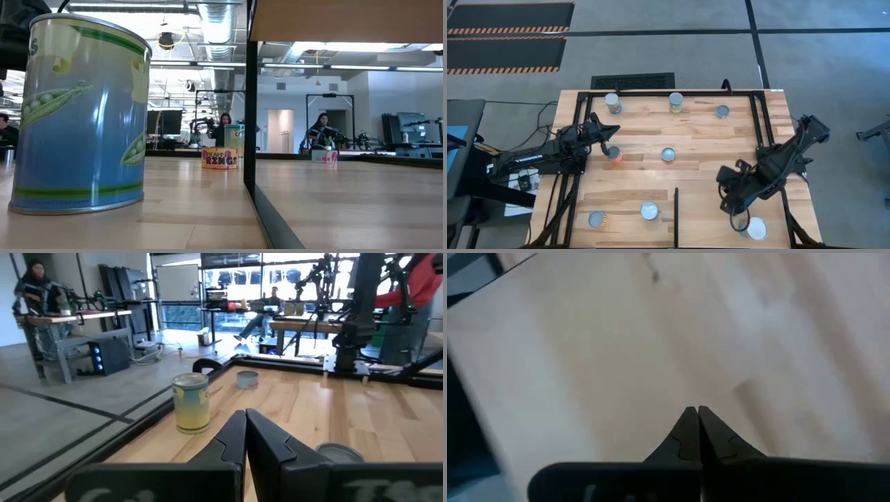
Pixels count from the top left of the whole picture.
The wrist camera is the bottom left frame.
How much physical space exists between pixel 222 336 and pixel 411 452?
483.4 centimetres

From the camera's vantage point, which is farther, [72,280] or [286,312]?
[72,280]

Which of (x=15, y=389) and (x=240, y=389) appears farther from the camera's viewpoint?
(x=15, y=389)

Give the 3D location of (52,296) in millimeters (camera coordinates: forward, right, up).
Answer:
(2934, -2268, 1099)

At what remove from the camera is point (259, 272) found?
13.985 feet

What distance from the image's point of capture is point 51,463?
152.4cm

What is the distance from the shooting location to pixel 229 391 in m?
0.60

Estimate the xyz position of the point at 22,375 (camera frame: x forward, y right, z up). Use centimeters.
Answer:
(326.1, -294.7, 6.2)

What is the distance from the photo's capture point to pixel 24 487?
4.397ft

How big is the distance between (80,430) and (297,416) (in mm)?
2037

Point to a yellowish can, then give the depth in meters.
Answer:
(190, 402), 0.400 meters

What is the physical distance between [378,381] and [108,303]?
150.49 inches

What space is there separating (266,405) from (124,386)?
268.0 centimetres

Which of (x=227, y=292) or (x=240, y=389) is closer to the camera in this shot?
(x=240, y=389)

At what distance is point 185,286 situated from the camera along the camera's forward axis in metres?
5.02

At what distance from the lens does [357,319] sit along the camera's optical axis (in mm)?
616

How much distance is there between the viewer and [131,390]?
273.9 centimetres

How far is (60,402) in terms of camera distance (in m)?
2.45
